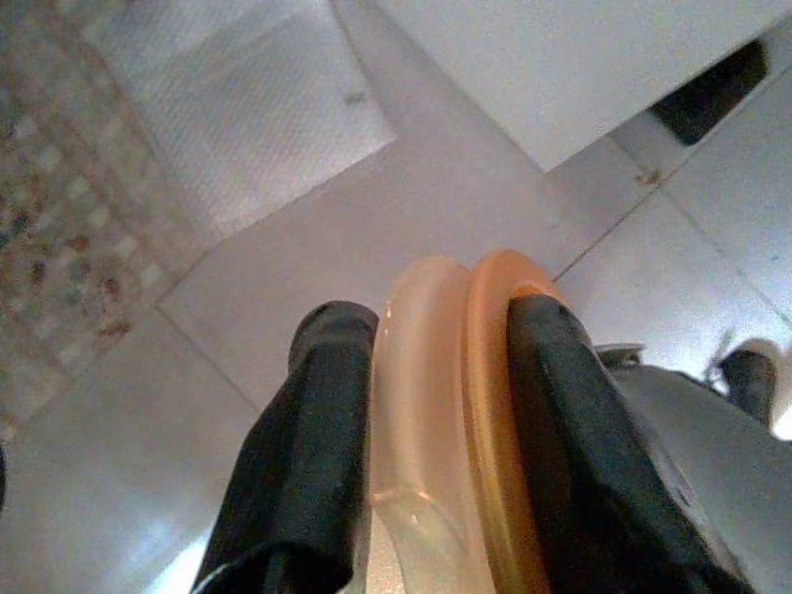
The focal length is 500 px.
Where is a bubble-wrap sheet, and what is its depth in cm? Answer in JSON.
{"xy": [251, 93], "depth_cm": 59.9}
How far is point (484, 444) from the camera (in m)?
0.067
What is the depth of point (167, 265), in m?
0.633
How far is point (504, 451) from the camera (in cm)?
6.8
